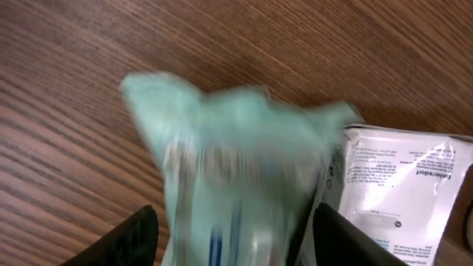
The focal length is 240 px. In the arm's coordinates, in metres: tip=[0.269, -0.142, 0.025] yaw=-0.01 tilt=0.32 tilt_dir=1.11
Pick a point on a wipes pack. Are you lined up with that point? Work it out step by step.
Wipes pack: at (395, 176)
Spot straight below the gripper: (232, 209)
Gap right in the picture: about 0.081 m
Gap up in the picture: about 0.009 m
Picture right, in the arm's axes = (cos(yaw), sin(yaw)) = (cos(-0.01), sin(-0.01)) = (1.000, -0.010)
Picture up, in the arm's axes = (-sin(yaw), cos(yaw)) = (0.010, 1.000)
Move = gap right * picture right + gap up * picture up = 0.081 * (1.000, -0.010) + 0.009 * (0.010, 1.000) = (0.081, 0.008) m
Goal = tip + move = (0.269, -0.142) + (0.081, 0.008) = (0.350, -0.134) m
Distance to move = sqrt(0.081^2 + 0.008^2) = 0.081 m
Lined up (within 0.02 m)? 0.081 >= 0.02, so no
